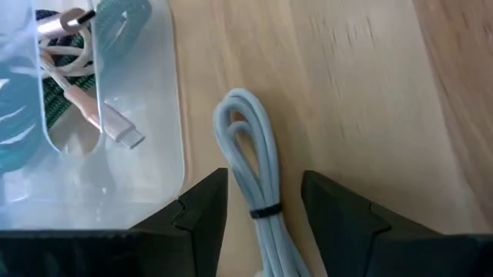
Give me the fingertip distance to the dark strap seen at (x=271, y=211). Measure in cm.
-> 1.4 cm
